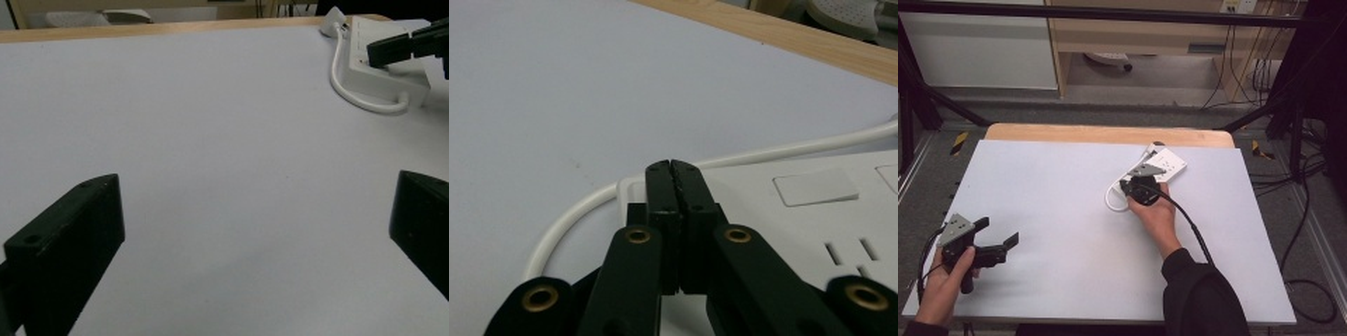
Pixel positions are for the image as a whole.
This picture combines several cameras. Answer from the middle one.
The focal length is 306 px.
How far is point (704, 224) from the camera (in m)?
0.076
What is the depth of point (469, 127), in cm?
17.9
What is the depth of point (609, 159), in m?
0.161
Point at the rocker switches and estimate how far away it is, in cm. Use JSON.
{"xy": [814, 189], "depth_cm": 11.6}
